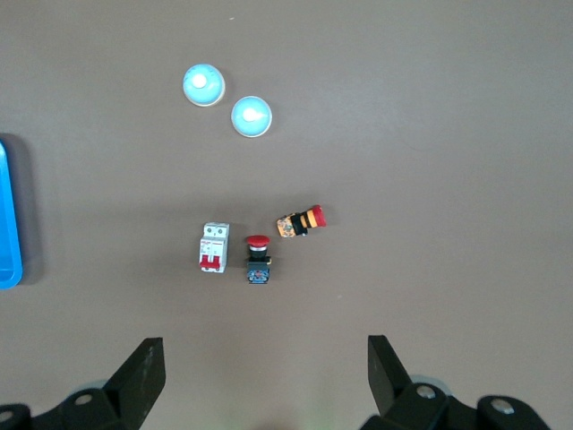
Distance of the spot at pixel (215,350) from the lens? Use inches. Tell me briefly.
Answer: It's 25.2 in away.
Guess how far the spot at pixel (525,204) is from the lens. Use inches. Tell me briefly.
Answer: The spot at pixel (525,204) sits about 23.1 in away.
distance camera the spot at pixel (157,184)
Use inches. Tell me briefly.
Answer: 22.9 in or so.
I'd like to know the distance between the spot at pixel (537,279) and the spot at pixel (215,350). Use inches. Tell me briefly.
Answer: Just about 23.5 in.
